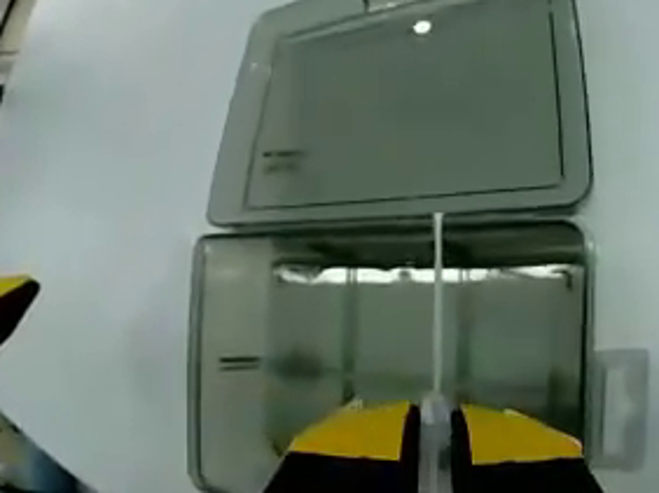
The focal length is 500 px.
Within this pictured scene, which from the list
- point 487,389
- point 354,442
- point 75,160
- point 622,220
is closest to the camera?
point 354,442

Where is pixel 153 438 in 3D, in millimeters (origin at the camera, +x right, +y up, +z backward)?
(-119, -125, -293)

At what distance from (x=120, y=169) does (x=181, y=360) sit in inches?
6.28

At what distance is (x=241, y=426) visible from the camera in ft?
0.735

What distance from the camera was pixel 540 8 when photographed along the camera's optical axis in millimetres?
162

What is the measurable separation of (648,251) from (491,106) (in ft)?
0.263

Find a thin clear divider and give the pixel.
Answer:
(435, 318)

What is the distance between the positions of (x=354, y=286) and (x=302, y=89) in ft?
0.307

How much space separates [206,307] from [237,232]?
3.6cm

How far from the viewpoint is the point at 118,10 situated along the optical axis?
427 mm

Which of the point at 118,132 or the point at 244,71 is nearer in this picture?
the point at 244,71

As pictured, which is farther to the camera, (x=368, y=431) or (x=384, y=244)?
(x=384, y=244)

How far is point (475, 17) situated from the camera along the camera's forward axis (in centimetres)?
18.1

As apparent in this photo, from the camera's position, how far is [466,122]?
0.174 metres

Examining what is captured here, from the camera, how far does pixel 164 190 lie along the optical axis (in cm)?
31.4

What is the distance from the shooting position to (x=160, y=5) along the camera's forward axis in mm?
375

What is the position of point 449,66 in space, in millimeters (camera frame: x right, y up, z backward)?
(47, 72, -184)

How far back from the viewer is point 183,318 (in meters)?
0.285
